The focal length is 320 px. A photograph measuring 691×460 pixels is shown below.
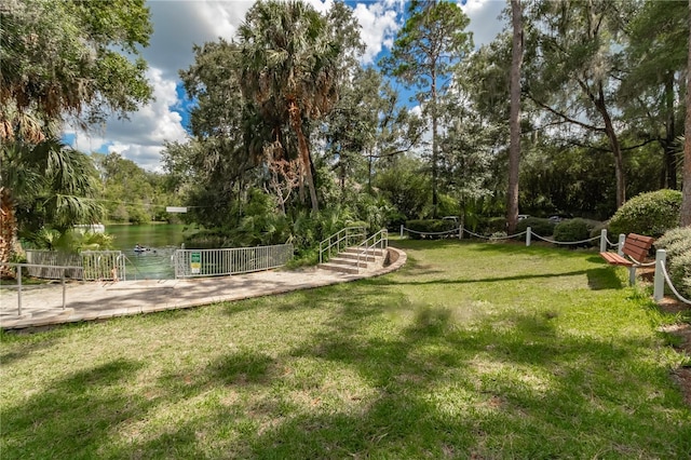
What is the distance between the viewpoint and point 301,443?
7.58 ft

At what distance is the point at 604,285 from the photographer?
6.02m

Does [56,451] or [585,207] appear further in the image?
[585,207]

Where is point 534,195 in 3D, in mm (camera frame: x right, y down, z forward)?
(14175, -2544, 23750)

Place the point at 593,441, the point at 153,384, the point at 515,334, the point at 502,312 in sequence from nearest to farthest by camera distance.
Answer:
the point at 593,441, the point at 153,384, the point at 515,334, the point at 502,312

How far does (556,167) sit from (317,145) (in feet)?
55.8

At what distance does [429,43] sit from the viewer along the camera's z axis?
1817cm

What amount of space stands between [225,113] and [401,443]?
64.6 feet

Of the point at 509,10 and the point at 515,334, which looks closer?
the point at 515,334

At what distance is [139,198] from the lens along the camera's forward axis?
180 feet

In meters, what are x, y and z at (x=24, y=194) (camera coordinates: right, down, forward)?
(-7.41, -0.81, 7.32)

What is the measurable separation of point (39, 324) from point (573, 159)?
88.7 ft

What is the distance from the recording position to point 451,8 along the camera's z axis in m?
17.1

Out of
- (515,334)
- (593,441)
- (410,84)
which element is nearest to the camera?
(593,441)

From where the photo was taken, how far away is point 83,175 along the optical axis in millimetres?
7625

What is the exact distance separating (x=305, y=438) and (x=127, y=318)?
4.76 meters

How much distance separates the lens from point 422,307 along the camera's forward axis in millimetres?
5629

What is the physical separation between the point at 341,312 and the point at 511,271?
198 inches

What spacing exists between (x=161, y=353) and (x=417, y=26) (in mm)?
19810

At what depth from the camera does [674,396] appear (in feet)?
8.76

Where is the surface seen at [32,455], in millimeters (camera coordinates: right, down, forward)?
(-2259, 1627, 2295)

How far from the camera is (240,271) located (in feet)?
30.8

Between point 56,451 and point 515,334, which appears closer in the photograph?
point 56,451
